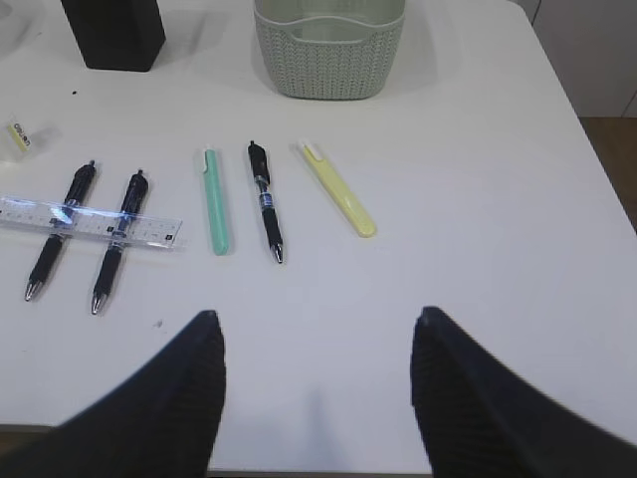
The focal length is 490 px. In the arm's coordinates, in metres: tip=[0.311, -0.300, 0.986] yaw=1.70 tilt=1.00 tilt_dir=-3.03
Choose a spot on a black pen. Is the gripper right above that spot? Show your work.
Black pen: at (137, 186)
Going straight down, the gripper lands at: (305, 454)
Error right in the picture ≈ -0.148 m
Error up in the picture ≈ 0.222 m
Picture right, in the arm's axes = (cos(yaw), sin(yaw)) = (cos(1.70), sin(1.70)) = (-0.129, 0.992)
Picture up, in the arm's axes = (-sin(yaw), cos(yaw)) = (-0.992, -0.129)
Move = error right · picture right + error up · picture up = -0.148 · (-0.129, 0.992) + 0.222 · (-0.992, -0.129) = (-0.201, -0.175) m
Target = tip + move = (0.311, -0.300) + (-0.201, -0.175) = (0.110, -0.475) m
Length of the move = √((-0.201)² + (-0.175)²) = 0.267 m
Lined up (within 0.02 m)? 0.267 ≥ 0.02, so no
